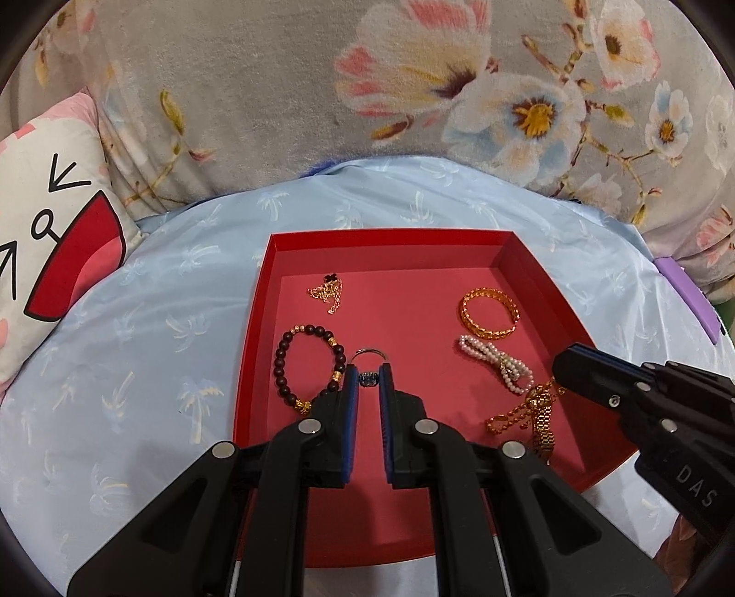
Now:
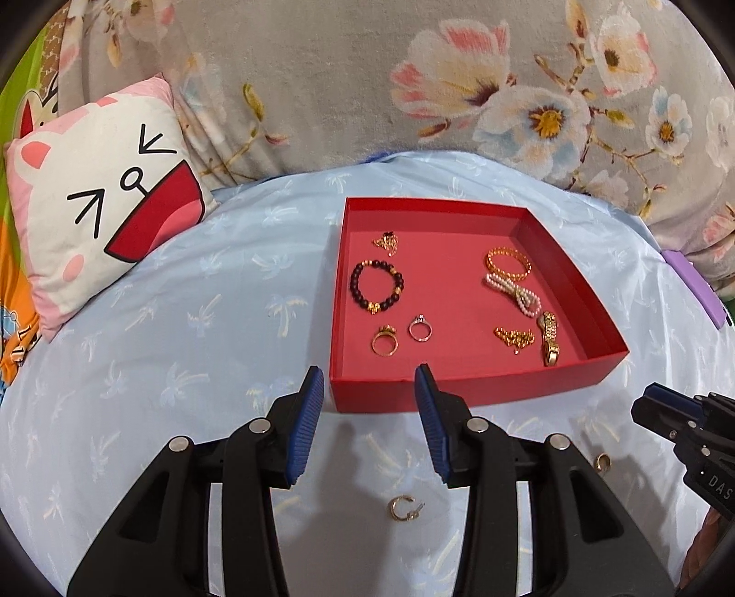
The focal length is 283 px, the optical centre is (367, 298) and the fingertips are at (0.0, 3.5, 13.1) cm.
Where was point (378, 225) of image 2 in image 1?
[316, 267]
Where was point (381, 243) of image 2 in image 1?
[320, 294]
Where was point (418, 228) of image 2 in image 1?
[370, 266]
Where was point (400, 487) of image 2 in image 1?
out of view
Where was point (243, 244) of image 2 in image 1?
[157, 299]
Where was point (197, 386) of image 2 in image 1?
[119, 498]
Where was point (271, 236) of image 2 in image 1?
[188, 288]
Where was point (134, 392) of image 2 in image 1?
[71, 491]
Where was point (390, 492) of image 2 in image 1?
out of view
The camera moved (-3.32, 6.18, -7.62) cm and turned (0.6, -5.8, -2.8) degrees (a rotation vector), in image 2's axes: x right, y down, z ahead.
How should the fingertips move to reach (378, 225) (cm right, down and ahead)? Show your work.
Match in image 1: (316, 267)
Lens distortion: small
Without the rotation = (316, 267) rotated by (-0.6, 5.8, 2.8) degrees = (347, 269)
Disparity in y = 269 - 225 = 44 px
Pixels from centre = 269 - 298 = -29 px
Depth = (focal length * move down - pixels from centre * move ahead) / disparity = (283 * 6.18 - (-29) * (-7.62)) / 44 = (1748.94 - 220.98) / 44 = 1527.96 / 44 = 34.7 cm
Right of the camera ≈ 1.4 cm
Down from the camera ≈ -9.2 cm
Offset = (right, down, depth) - fingertips = (1.4, -9.2, 34.7) - (0.0, 3.5, 13.1) = (1.4, -12.7, 21.6) cm
Would the fingertips close on that exact spot? no
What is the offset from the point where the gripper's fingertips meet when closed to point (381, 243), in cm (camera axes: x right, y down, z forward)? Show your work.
Match in image 1: (320, 294)
Lens distortion: small
Without the rotation = (320, 294) rotated by (-0.6, 5.8, 2.8) degrees = (349, 295)
Disparity in y = 295 - 243 = 52 px
Pixels from centre = 295 - 298 = -3 px
Depth = (focal length * move down - pixels from centre * move ahead) / disparity = (283 * 6.18 - (-3) * (-7.62)) / 52 = (1748.94 - 22.86) / 52 = 1726.08 / 52 = 33.2 cm
Right of the camera = (x - centre x) * depth / focal length = (381 - 367) * 33.2 / 283 = 1.6 cm
Down from the camera = (y - centre y) * depth / focal length = (243 - 298) * 33.2 / 283 = -6.5 cm
Offset = (right, down, depth) - fingertips = (1.6, -6.5, 33.2) - (0.0, 3.5, 13.1) = (1.6, -10.0, 20.1) cm
Would the fingertips close on that exact spot? no
